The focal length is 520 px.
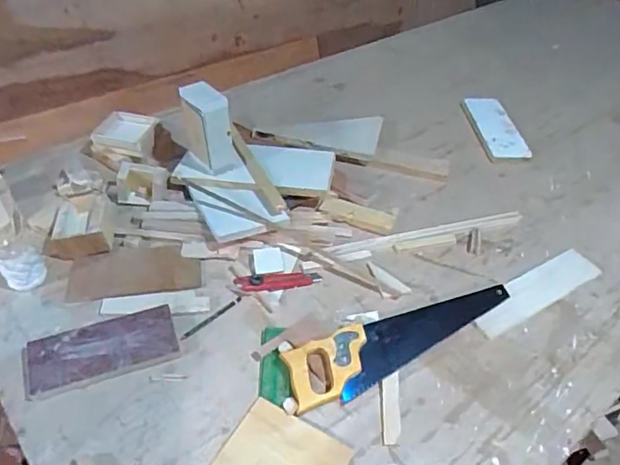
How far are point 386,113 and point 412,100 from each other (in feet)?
0.283

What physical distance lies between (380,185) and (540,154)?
0.455 m

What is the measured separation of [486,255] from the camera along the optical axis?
3.253ft

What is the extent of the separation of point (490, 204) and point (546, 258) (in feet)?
0.585

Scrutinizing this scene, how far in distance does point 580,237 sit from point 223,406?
30.25 inches

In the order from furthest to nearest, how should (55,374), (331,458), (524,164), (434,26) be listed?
1. (434,26)
2. (524,164)
3. (55,374)
4. (331,458)

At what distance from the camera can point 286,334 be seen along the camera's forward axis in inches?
32.41

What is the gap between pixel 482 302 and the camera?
2.885 ft

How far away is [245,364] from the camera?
804mm

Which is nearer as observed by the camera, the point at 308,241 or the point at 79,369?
the point at 79,369

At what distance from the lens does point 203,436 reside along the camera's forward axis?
0.719 meters

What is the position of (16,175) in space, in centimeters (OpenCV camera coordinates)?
(-62.9, -12.3, 112.3)

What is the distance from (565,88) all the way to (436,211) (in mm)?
831

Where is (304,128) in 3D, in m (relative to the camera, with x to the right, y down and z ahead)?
(-0.013, -0.258, 1.285)

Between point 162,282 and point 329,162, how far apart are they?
43.5 centimetres

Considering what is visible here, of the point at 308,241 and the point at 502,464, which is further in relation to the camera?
the point at 308,241

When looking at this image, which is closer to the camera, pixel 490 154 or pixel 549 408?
pixel 549 408

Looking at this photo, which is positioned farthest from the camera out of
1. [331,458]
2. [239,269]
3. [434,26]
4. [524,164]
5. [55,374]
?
[434,26]

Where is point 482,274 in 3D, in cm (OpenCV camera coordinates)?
(32.0, 7.9, 95.5)

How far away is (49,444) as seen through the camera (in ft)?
2.266

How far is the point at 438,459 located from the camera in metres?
0.698

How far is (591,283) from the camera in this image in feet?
3.100

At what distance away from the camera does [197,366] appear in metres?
0.798
